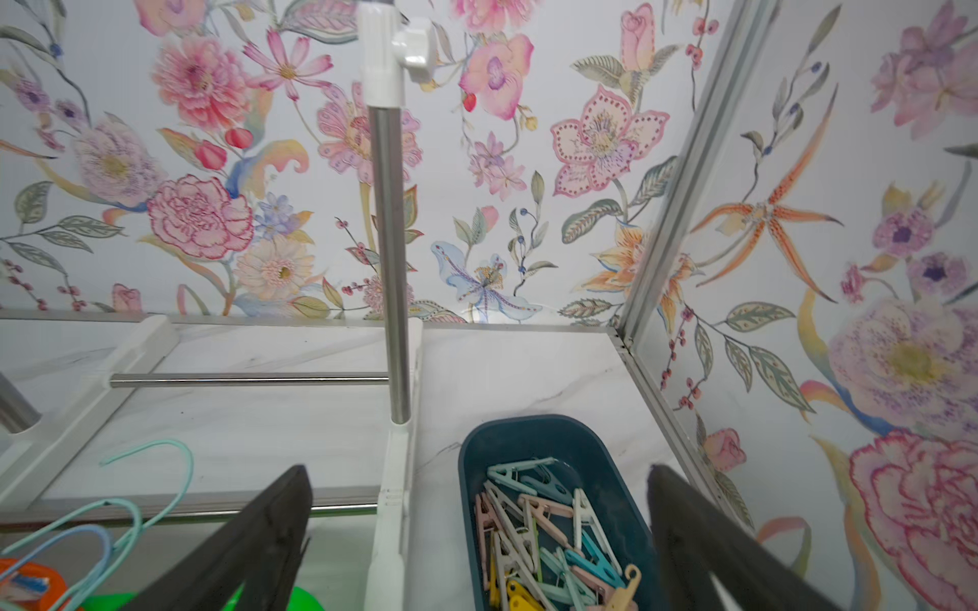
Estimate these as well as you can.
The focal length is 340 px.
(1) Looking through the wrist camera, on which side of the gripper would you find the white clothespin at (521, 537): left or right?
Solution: right
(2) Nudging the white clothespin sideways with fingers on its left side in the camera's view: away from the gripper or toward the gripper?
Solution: away from the gripper
